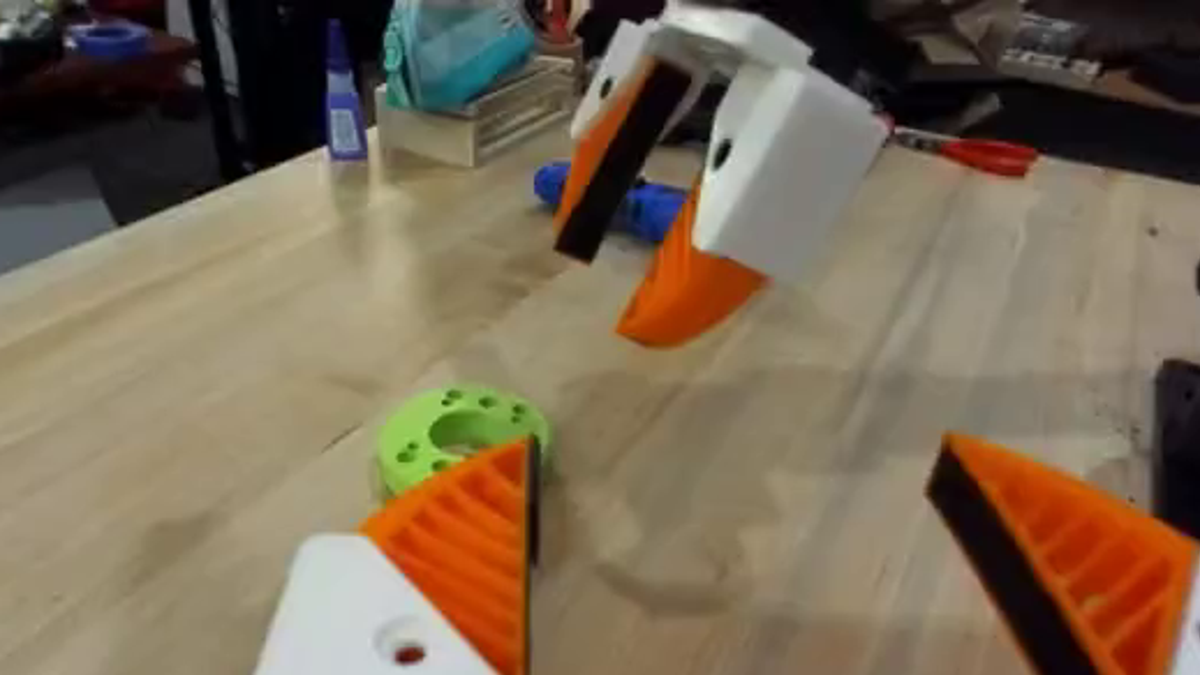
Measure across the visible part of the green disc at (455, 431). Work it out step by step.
Actual size ~ 8.7 cm
Edge pixels: (376, 451), (540, 411)
Size in pixels = sqrt((540 - 376)**2 + (451 - 411)**2) = 169 px
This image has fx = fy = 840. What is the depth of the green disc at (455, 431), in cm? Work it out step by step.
Depth = focal length * actual size / size in pixels = 840 * 8.7 / 169 = 43.2 cm
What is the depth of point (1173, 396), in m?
0.49
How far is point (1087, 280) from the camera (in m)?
0.64
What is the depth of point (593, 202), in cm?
36.1
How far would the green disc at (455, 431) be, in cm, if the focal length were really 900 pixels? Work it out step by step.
Depth = focal length * actual size / size in pixels = 900 * 8.7 / 169 = 46.3 cm
